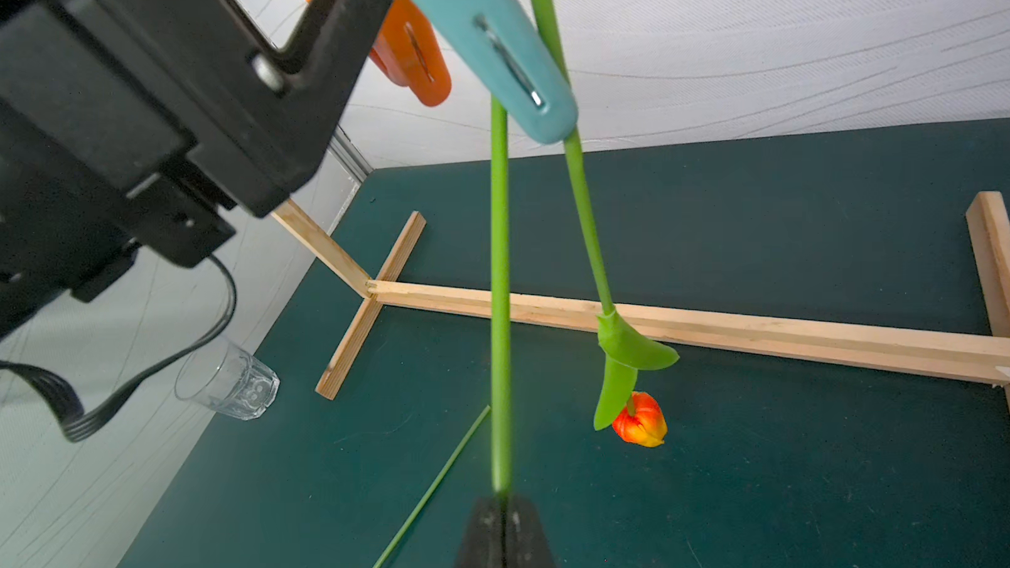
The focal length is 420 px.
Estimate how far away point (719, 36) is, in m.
0.438
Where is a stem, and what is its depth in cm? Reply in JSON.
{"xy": [466, 439], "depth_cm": 41.8}
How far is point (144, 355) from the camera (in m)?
0.582
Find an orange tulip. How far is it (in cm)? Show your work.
Position in the image: (641, 428)
Opposite edges: (631, 442), (657, 403)
Span in the image = √((657 − 631)² + (442 − 403)²) = 47 px
True span ≈ 3.5 cm
Distance = focal length × true span ÷ span in the image = 420 × 3.5 ÷ 47 = 31.3 cm
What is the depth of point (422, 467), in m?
0.422
